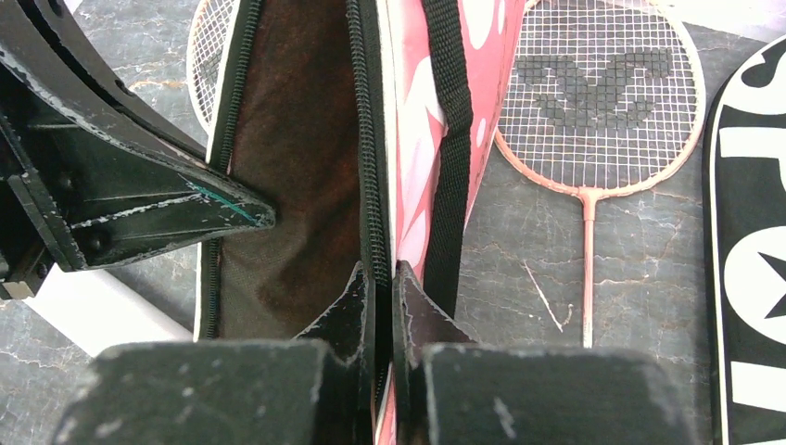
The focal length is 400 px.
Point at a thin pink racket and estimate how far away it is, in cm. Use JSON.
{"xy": [602, 120], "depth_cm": 38.2}
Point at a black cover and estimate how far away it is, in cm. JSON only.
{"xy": [746, 127], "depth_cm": 33.1}
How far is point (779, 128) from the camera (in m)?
0.32
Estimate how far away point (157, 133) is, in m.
0.17
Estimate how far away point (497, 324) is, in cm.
35.5
